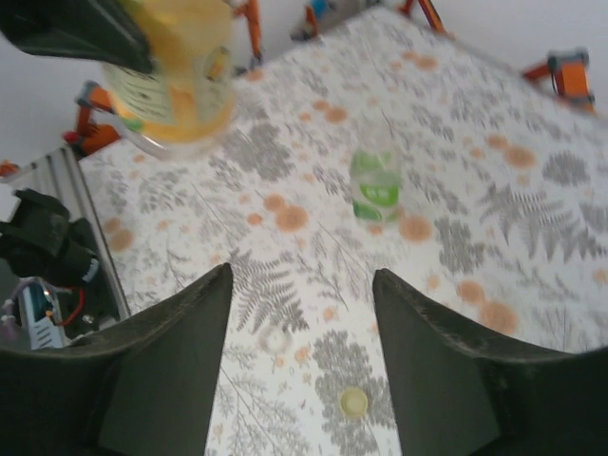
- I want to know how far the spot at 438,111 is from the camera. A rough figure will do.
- Roughly 24 inches
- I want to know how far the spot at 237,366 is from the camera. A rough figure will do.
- Roughly 17 inches
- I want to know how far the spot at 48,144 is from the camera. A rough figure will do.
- Roughly 28 inches
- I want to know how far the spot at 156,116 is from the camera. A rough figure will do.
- Roughly 7 inches
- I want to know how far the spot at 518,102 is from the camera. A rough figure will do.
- Roughly 23 inches
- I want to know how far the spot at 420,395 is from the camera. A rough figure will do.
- Roughly 3 inches
